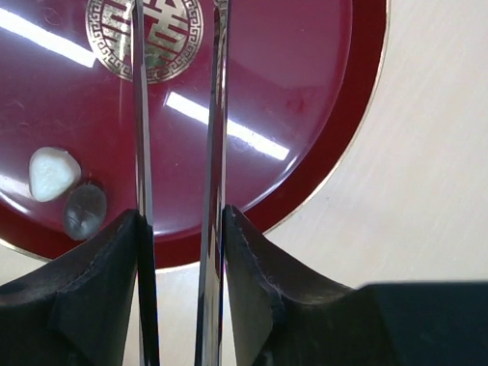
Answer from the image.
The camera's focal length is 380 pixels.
1. Find the left/right offset of the red plate at (3, 76) relative to the tips of the gripper. (Unit: centimetres)
10.3 cm to the left
2. How far forward is the red plate at (3, 76), measured from the fingertips along where the gripper points? (Unit: centimetres)
~9.7 cm
